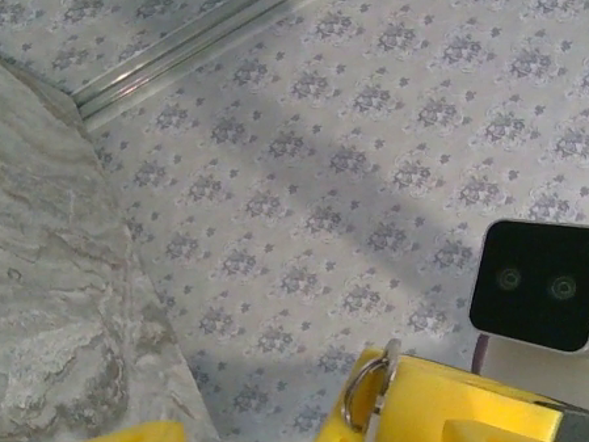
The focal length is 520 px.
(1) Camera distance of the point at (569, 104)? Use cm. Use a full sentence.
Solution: The depth of the point at (569, 104) is 64.4 cm.
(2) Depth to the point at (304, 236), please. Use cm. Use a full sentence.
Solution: The distance from the camera to the point at (304, 236) is 69.5 cm.
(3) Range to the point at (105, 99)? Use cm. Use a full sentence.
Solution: The camera is separated from the point at (105, 99) by 75.2 cm.
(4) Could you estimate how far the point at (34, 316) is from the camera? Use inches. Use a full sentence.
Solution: The point at (34, 316) sits 16.9 in from the camera.
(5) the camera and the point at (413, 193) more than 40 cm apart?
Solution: yes
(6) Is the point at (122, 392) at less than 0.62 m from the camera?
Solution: yes
